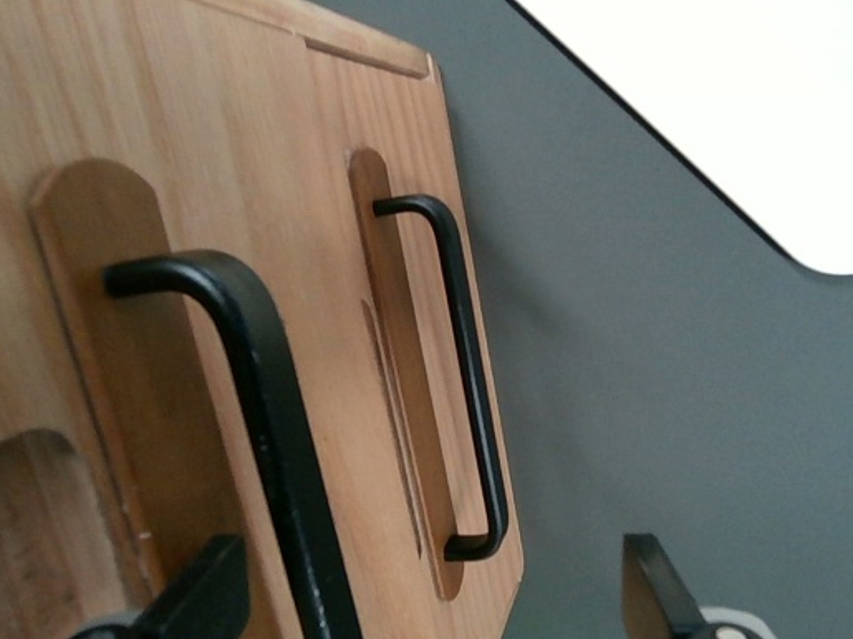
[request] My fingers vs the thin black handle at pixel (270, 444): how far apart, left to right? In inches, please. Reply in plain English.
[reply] Close to 1.2 inches left.
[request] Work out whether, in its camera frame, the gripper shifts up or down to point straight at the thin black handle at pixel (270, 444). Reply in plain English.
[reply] Nudge it up.
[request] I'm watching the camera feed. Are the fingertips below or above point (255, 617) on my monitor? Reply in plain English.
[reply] The fingertips appear above point (255, 617) in the photo.
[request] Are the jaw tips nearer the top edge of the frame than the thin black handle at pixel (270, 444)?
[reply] No.
